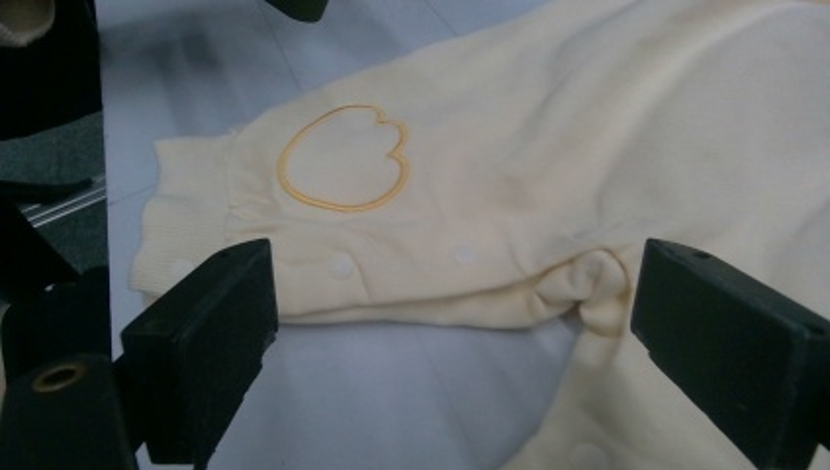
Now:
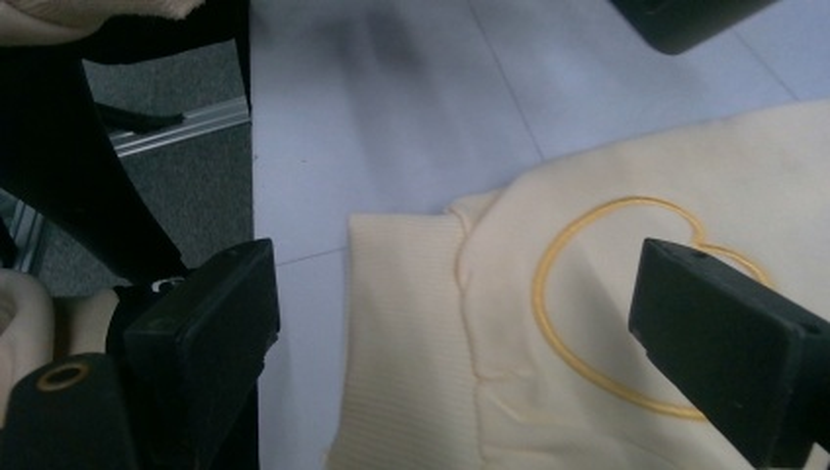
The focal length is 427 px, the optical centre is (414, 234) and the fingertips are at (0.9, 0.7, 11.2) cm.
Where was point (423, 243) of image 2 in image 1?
[204, 149]
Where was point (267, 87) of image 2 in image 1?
[113, 91]
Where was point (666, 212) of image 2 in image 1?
[362, 110]
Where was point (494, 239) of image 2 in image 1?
[248, 137]
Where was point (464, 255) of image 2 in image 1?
[229, 148]
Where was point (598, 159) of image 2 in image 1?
[312, 95]
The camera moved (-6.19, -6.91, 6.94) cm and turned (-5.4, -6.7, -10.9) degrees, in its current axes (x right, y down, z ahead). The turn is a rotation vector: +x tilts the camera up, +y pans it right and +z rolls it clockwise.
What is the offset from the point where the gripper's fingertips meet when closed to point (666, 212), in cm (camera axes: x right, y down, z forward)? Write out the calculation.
Same point in image 1: (362, 110)
Lens distortion: small
With the camera's turn undone = (362, 110) rotated by (5.4, 6.7, 10.9) degrees = (440, 63)
Disparity in x = 440 − 666 = -226 px
Pixels from centre = 440 − 414 = 26 px
Depth = (focal length × move right − pixels from centre × move ahead) ÷ disparity = (427 × (-6.19) − 26 × 6.94) ÷ (-226) = (-2643.13 − 180.44) ÷ (-226) = -2823.57 ÷ (-226) = 12.5 cm
Right of the camera = (x − centre x) × depth ÷ focal length = (666 − 414) × 12.5 ÷ 427 = 7.4 cm
Down from the camera = (y − centre y) × depth ÷ focal length = (212 − 234) × 12.5 ÷ 427 = -0.6 cm
From the fingertips = (right, down, depth) − fingertips = (7.4, -0.6, 12.5) − (0.9, 0.7, 11.2) = (6.5, -1.3, 1.3) cm
Would closing now pinch that exact spot? no
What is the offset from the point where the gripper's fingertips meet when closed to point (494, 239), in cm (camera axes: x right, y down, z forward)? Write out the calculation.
Same point in image 1: (248, 137)
Lens distortion: small
With the camera's turn undone = (248, 137) rotated by (5.4, 6.7, 10.9) degrees = (324, 73)
Disparity in x = 324 − 494 = -170 px
Pixels from centre = 324 − 414 = -90 px
Depth = (focal length × move right − pixels from centre × move ahead) ÷ disparity = (427 × (-6.19) − (-90) × 6.94) ÷ (-170) = (-2643.13 − (-624.6)) ÷ (-170) = -2018.53 ÷ (-170) = 11.9 cm
Right of the camera = (x − centre x) × depth ÷ focal length = (494 − 414) × 11.9 ÷ 427 = 2.2 cm
Down from the camera = (y − centre y) × depth ÷ focal length = (239 − 234) × 11.9 ÷ 427 = 0.1 cm
From the fingertips = (right, down, depth) − fingertips = (2.2, 0.1, 11.9) − (0.9, 0.7, 11.2) = (1.3, -0.6, 0.7) cm
Would closing now pinch that exact spot? maybe
